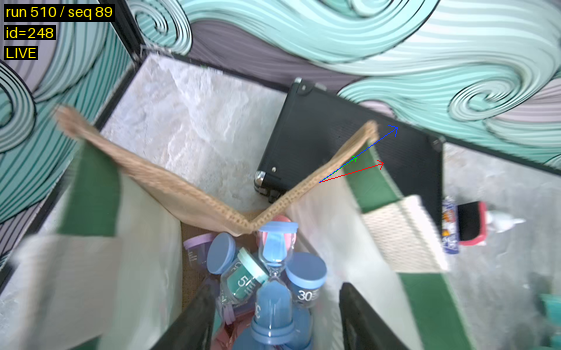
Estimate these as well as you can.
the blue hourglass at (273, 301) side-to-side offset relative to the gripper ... 0.3 cm to the left
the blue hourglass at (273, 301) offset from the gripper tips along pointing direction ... 5.2 cm
